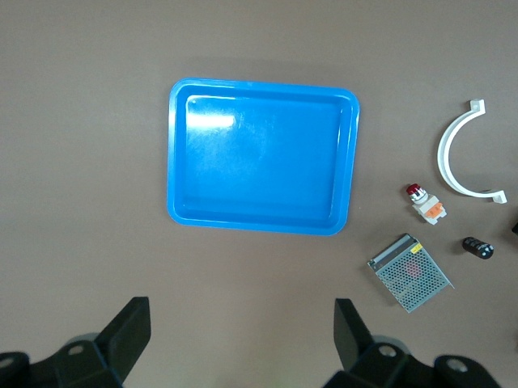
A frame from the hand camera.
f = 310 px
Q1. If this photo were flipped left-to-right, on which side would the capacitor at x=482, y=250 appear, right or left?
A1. left

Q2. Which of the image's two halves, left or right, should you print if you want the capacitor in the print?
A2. right

